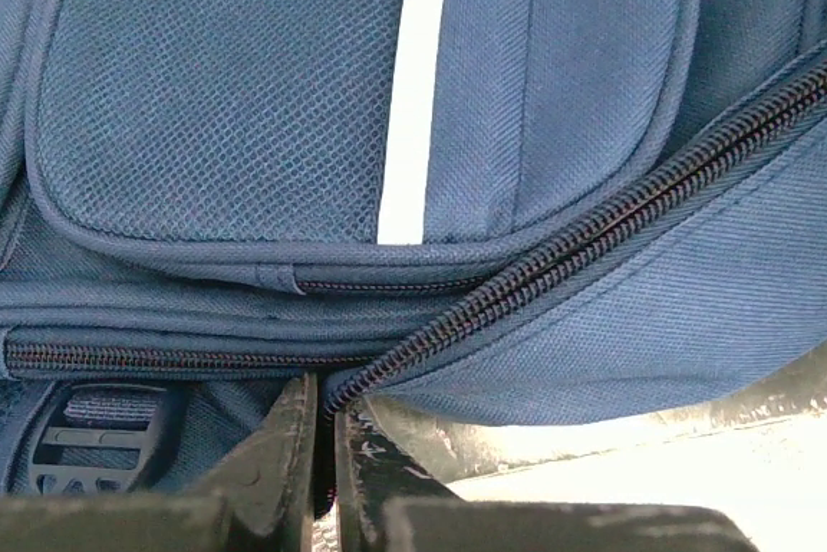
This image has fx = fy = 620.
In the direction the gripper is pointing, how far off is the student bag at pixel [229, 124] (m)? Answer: about 0.033 metres
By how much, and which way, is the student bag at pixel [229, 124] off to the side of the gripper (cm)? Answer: left: 2.1 centimetres
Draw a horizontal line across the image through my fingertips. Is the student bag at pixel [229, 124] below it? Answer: no
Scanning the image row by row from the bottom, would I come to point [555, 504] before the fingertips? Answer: yes
